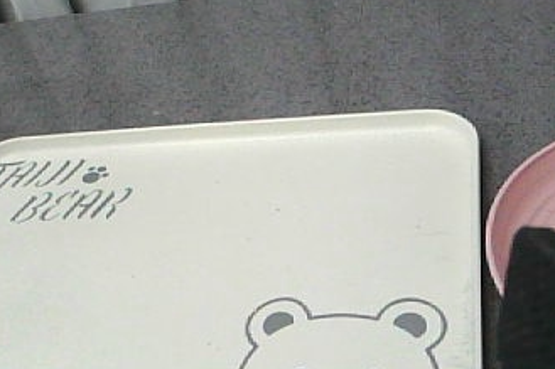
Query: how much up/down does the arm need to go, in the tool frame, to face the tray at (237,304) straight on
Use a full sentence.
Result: In end-effector coordinates, the vertical delta from the gripper's pointing axis to the tray at (237,304) is 8.5 inches down.
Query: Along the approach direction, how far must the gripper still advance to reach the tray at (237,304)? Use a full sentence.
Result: Along the tool axis, the tray at (237,304) sits beyond the tool tip by 11.4 inches.
